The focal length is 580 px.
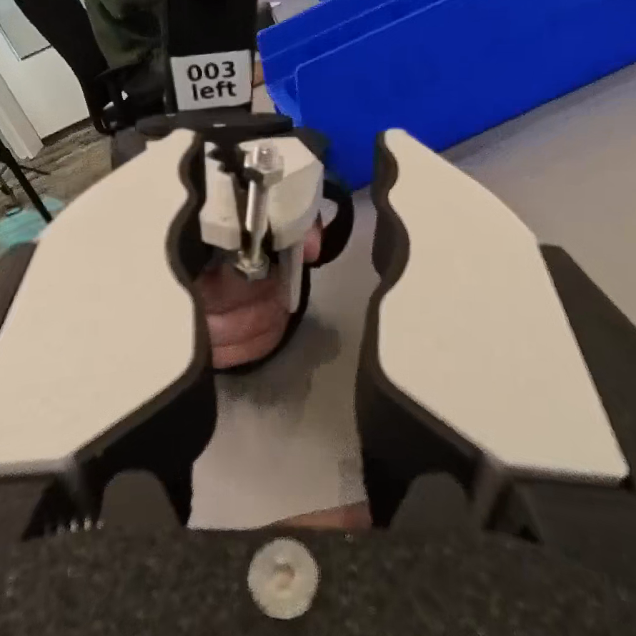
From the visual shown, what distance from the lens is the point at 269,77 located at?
524 millimetres

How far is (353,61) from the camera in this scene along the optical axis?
1.127ft

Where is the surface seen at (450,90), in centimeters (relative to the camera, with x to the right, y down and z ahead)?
(9.1, -15.8, 37.4)

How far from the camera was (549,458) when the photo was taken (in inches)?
2.73

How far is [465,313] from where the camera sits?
3.27 inches

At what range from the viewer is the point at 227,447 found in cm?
27.1

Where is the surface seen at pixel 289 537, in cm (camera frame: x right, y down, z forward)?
(-0.3, 1.9, 5.9)

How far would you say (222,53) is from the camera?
0.841 feet

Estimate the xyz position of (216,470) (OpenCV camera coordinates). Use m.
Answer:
(-0.044, 0.059, 0.265)

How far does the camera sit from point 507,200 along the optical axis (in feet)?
1.087

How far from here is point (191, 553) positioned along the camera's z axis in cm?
5.7

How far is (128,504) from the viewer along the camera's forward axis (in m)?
0.063
